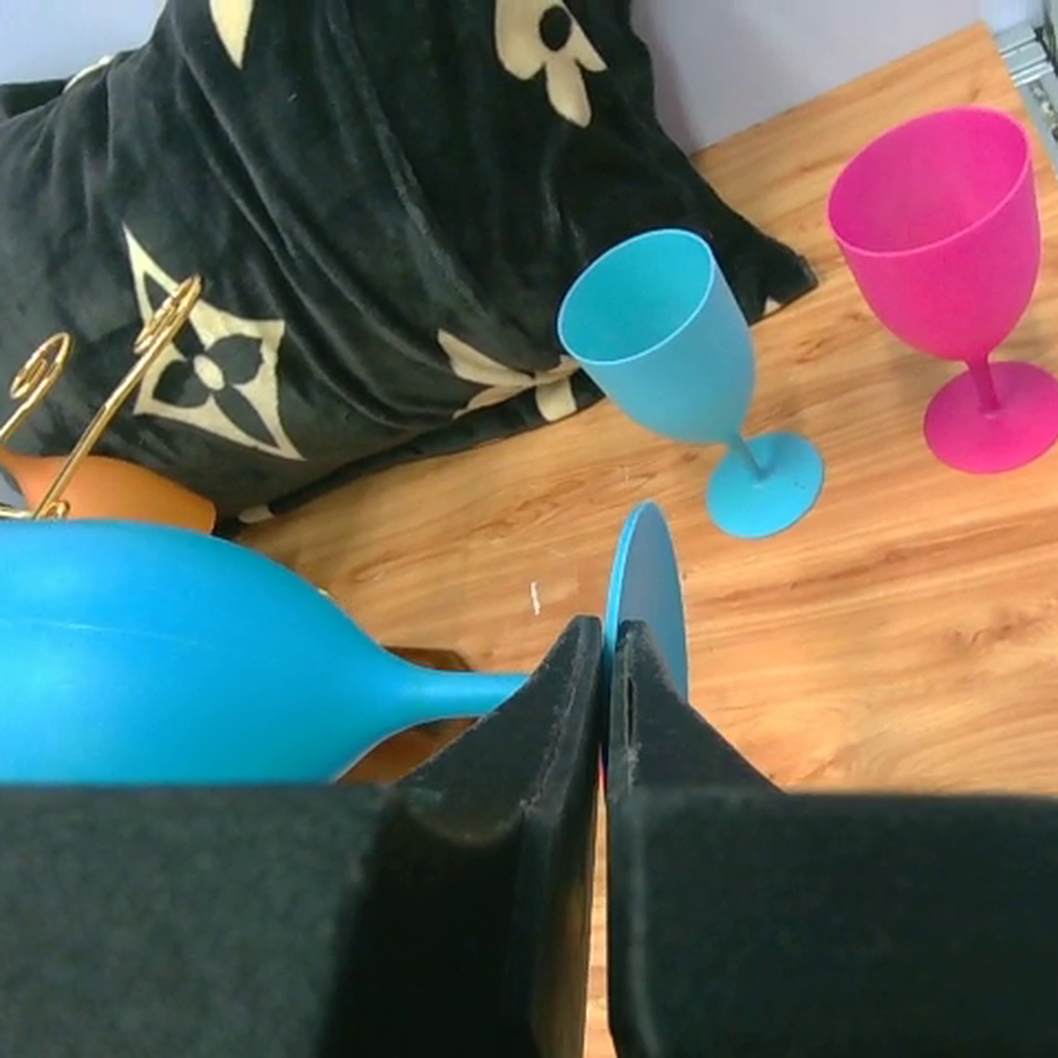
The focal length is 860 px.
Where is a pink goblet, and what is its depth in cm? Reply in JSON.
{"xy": [931, 210], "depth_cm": 39.7}
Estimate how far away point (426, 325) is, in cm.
54.1
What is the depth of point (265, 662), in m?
0.164
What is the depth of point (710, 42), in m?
0.669
